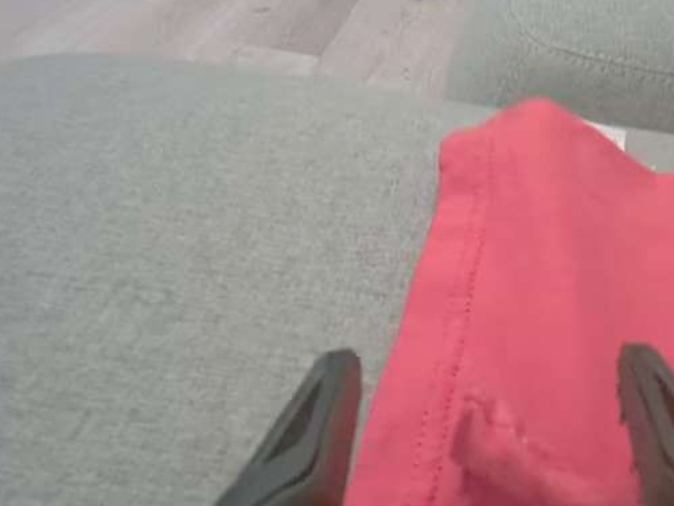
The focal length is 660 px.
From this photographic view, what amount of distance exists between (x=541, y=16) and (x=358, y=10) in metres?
0.92

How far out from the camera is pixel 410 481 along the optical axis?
12.8 cm

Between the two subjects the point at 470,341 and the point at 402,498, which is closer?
the point at 402,498

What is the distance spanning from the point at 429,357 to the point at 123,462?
6.7 cm

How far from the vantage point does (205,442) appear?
0.14 meters

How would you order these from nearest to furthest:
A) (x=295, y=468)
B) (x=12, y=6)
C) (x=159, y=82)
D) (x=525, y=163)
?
1. (x=295, y=468)
2. (x=525, y=163)
3. (x=159, y=82)
4. (x=12, y=6)

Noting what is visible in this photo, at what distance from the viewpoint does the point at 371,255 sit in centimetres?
19.1

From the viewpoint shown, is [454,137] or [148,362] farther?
[454,137]

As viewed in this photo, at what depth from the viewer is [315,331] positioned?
16.7cm

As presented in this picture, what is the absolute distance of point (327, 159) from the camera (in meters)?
0.24

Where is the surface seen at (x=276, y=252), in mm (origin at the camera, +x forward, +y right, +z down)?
(194, -16, 0)

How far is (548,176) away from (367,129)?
87 mm

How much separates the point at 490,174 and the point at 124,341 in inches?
4.32

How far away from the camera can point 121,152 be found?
0.800 feet

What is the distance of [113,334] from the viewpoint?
0.17 meters

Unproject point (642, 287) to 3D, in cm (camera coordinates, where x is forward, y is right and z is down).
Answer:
(17.2, 8.5, 0.9)

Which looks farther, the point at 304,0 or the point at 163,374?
the point at 304,0

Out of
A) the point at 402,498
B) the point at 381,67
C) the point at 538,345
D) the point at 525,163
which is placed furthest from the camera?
the point at 381,67

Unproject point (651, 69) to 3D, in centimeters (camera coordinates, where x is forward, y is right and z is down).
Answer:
(39.3, 19.6, -11.8)

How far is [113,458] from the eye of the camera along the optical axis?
0.14m

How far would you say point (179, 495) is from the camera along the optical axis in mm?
135

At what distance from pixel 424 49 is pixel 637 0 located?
0.78 meters

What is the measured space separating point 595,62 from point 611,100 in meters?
0.03
